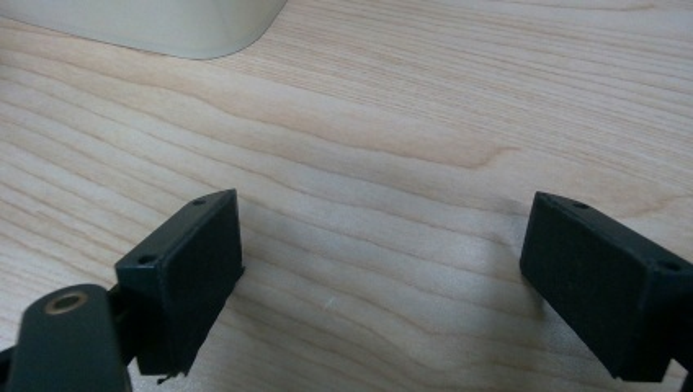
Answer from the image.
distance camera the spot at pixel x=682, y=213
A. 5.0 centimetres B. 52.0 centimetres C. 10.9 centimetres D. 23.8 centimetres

C.

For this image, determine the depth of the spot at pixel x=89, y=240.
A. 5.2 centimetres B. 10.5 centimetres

B.

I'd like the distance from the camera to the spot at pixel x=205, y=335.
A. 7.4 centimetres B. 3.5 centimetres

A.

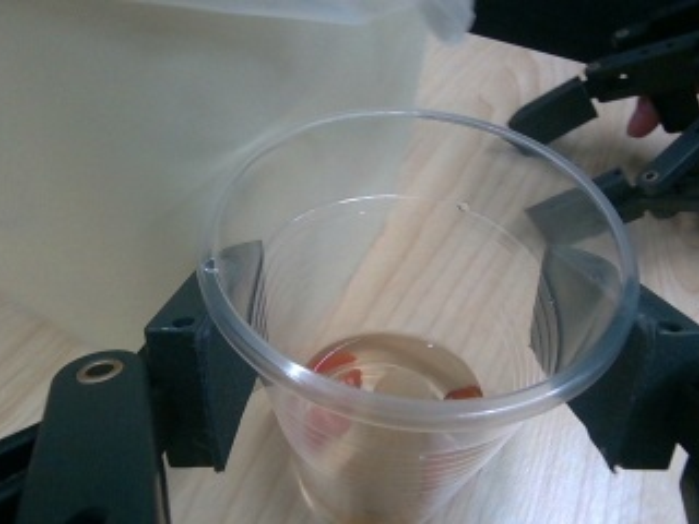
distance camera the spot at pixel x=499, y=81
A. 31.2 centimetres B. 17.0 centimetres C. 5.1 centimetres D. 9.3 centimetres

A.

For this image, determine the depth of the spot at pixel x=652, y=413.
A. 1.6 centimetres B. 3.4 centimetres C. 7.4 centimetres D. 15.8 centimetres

C.

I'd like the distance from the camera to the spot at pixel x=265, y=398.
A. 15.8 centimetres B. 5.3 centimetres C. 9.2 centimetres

A.

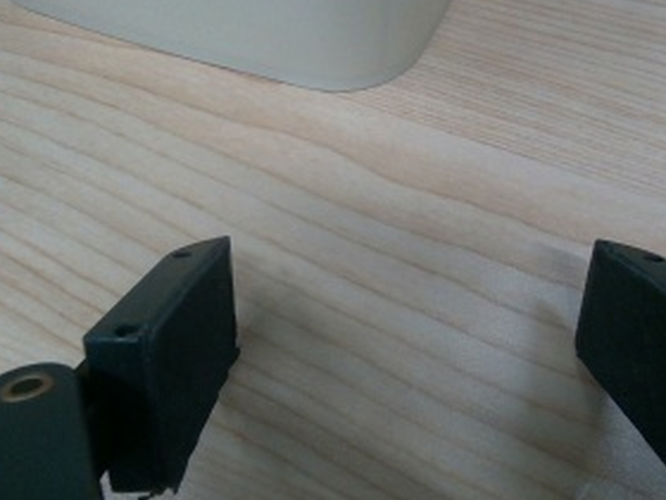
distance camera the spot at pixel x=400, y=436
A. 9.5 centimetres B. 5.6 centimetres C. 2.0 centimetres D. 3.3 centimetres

A.

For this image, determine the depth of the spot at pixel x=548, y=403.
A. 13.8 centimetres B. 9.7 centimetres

B.

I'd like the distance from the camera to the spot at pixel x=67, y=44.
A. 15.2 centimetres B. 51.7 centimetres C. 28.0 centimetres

A.

